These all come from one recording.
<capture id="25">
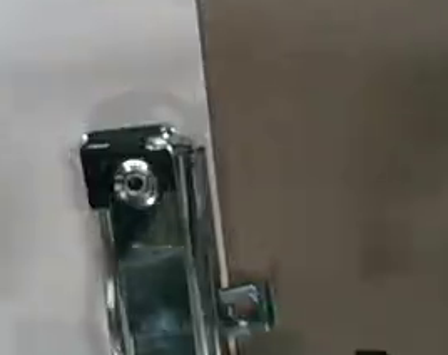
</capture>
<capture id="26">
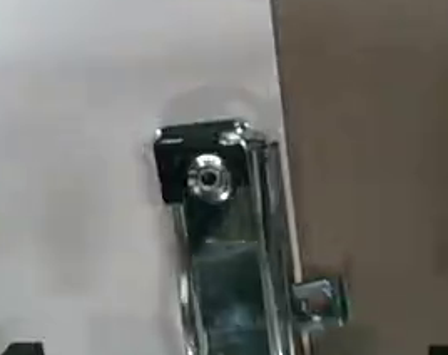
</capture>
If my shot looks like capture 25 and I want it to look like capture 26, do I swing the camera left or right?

left

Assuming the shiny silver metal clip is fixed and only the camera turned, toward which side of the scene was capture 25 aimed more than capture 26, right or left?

right

